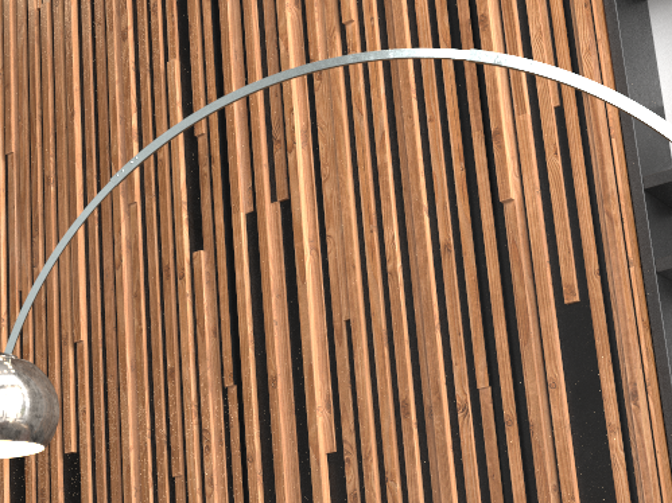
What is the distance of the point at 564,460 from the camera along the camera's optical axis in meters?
3.52

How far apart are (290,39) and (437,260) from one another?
114cm

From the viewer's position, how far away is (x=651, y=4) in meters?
4.27

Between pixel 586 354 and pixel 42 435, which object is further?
pixel 586 354

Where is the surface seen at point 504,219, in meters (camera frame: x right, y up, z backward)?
(0.55, 0.10, -3.87)

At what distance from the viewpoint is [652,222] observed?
3.76 m

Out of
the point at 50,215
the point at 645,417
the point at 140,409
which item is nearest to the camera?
the point at 645,417

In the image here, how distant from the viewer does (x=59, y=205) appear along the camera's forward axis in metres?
5.19

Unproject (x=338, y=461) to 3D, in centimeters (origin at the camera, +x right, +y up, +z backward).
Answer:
(1, -73, -406)

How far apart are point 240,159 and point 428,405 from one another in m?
1.33

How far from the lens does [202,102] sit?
4.81 metres

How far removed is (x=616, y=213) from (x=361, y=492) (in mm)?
1267

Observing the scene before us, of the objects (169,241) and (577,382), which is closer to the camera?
(577,382)

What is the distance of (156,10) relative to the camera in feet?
16.7

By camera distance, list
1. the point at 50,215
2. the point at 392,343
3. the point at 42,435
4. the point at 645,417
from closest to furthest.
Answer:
the point at 42,435, the point at 645,417, the point at 392,343, the point at 50,215

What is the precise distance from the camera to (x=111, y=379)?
4.79m

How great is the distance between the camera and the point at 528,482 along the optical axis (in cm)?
361

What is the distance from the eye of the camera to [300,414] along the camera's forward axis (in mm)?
4199

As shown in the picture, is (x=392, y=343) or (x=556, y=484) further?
(x=392, y=343)

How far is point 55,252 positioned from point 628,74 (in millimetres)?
2045

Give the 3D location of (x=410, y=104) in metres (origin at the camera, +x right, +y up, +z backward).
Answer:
(0.26, 0.51, -4.16)

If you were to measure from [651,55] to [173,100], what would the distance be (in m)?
1.91

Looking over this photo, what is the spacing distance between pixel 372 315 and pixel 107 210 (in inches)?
58.5
